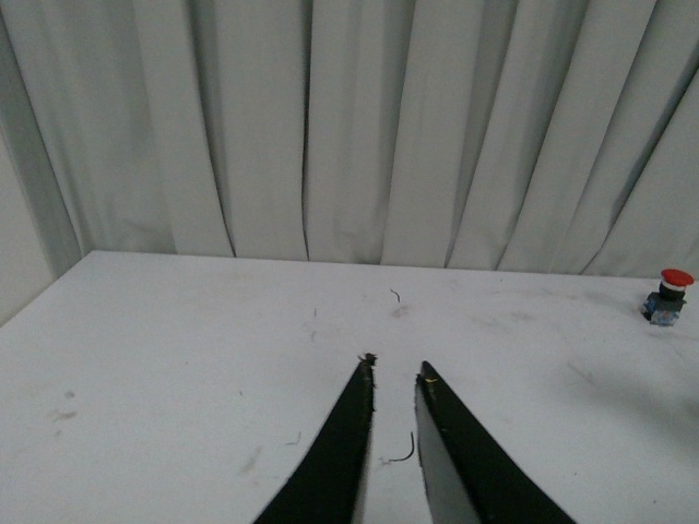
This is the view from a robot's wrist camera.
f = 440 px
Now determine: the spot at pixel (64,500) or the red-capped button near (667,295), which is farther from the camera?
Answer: The red-capped button near (667,295)
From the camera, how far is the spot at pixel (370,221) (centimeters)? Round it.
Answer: 67 cm
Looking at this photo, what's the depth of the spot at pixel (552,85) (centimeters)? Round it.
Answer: 55 cm
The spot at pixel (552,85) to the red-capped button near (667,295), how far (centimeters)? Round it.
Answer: 33 cm
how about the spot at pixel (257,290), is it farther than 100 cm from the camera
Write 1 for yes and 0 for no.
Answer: 0
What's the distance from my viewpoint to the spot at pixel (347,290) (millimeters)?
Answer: 661 mm
